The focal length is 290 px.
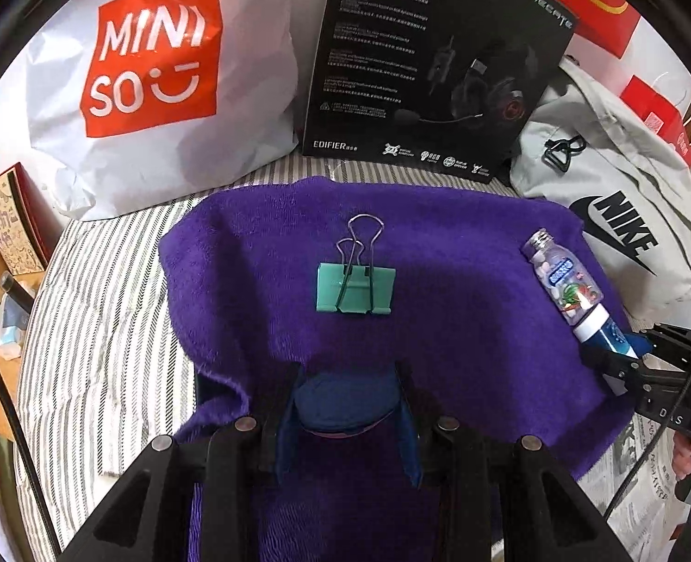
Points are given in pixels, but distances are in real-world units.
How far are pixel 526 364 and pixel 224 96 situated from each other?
24.9cm

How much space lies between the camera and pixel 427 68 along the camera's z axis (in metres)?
0.17

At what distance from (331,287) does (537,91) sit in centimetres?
26.5

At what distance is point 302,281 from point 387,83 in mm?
171

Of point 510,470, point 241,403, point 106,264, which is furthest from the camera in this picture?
point 106,264

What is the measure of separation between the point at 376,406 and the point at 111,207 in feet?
0.75

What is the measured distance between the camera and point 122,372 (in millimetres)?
118

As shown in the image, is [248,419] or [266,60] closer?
[248,419]

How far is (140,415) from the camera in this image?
0.11 meters

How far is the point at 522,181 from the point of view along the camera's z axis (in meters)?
0.27

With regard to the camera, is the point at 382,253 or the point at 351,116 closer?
the point at 382,253

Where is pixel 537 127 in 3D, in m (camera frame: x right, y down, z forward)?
(0.210, -0.173, 0.226)

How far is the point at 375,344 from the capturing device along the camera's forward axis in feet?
0.49

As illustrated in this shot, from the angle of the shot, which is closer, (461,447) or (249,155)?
(461,447)

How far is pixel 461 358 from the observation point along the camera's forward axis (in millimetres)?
154

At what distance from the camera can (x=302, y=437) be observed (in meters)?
0.12

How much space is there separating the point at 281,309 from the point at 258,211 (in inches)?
2.31

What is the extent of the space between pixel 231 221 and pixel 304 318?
0.227ft

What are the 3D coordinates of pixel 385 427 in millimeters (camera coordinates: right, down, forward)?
(20, 72, 126)

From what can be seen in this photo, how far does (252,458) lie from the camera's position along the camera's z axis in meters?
0.06

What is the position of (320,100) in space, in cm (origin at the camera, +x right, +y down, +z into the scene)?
(-2.0, -14.6, 19.5)

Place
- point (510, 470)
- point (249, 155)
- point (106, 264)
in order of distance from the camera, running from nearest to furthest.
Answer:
point (510, 470) → point (106, 264) → point (249, 155)

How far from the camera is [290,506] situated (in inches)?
3.74
